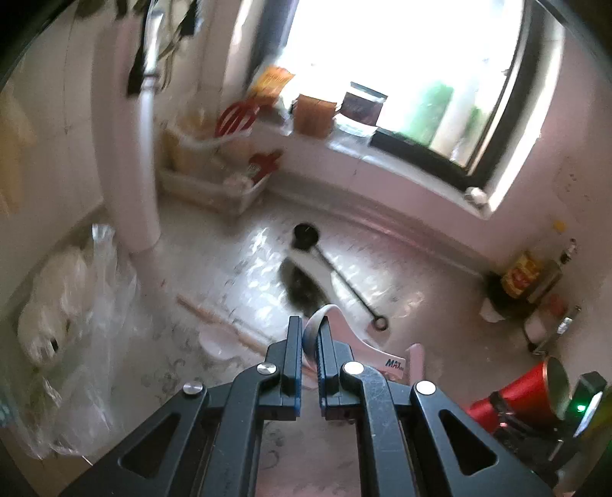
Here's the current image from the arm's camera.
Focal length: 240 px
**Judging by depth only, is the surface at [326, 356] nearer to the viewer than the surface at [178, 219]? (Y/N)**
Y.

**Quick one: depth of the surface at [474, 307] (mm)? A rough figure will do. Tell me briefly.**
The z-distance from the camera to the surface at [474, 307] is 368mm.

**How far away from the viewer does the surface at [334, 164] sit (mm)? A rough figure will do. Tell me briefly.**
From where the picture was taken, the surface at [334, 164] is about 404mm away.

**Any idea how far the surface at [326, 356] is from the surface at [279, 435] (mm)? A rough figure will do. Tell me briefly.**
Going straight from the surface at [326, 356] to the surface at [279, 435] covers 162mm.

